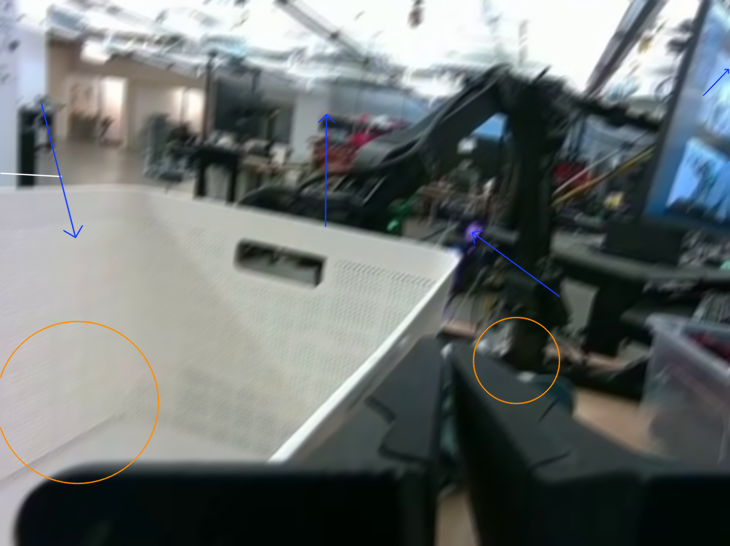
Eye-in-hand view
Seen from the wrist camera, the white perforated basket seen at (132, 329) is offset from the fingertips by 0.25 metres to the left.
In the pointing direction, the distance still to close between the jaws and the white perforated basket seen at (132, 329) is 0.30 metres.
